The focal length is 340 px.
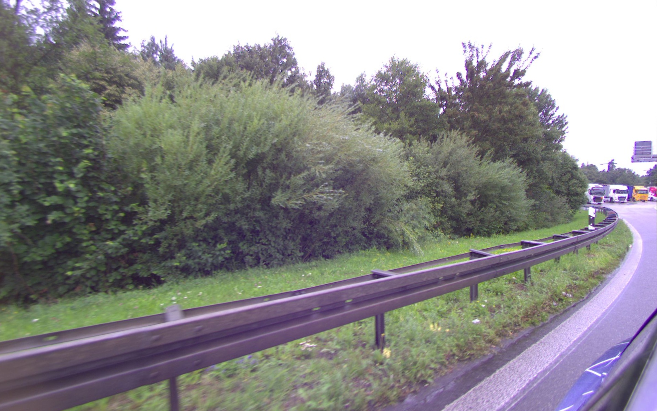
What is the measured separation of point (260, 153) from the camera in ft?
24.6

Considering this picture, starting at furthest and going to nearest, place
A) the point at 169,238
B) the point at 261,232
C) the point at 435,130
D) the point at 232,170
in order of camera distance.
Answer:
the point at 435,130 → the point at 261,232 → the point at 232,170 → the point at 169,238

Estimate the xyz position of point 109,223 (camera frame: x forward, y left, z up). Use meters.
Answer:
(6.41, 4.05, -0.40)

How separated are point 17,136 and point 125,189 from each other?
1818 millimetres

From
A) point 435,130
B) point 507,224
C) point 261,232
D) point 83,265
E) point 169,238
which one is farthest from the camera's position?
point 435,130

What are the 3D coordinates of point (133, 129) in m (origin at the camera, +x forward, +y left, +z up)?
(6.78, 3.79, 1.37)

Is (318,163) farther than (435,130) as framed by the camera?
No

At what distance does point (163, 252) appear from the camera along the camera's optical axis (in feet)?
24.4

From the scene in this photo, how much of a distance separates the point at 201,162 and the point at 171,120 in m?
1.07

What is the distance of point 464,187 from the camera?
47.6 ft

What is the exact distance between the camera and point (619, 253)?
30.5 feet

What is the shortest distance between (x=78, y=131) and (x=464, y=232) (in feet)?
50.9

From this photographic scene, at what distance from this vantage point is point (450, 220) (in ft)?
46.9

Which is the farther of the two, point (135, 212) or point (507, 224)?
point (507, 224)

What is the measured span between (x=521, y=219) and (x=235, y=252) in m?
18.5

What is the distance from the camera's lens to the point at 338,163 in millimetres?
8695

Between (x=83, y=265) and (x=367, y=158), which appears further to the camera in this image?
(x=367, y=158)

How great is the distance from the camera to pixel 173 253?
281 inches

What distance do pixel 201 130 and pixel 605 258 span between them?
977cm

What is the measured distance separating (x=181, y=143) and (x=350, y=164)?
13.7ft

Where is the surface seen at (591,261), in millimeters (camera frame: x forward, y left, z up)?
(7576, -5960, -1284)

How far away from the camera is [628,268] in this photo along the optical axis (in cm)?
785

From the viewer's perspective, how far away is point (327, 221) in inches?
371
